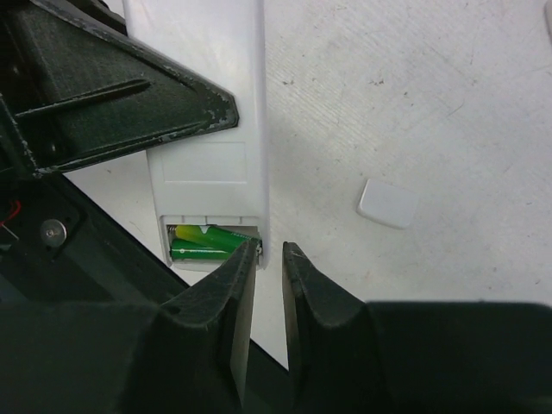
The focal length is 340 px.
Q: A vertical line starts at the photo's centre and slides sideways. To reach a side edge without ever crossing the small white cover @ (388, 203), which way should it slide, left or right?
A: left
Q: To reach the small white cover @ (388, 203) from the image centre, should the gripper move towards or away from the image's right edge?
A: towards
